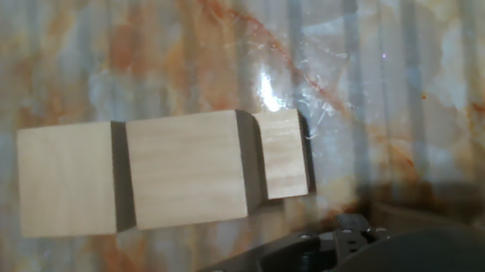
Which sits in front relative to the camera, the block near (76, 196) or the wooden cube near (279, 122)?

block

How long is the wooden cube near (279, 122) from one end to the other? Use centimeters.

5.6

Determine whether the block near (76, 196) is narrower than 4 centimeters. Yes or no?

no

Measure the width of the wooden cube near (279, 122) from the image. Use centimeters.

2.7

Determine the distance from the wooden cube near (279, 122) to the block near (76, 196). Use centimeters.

12.7

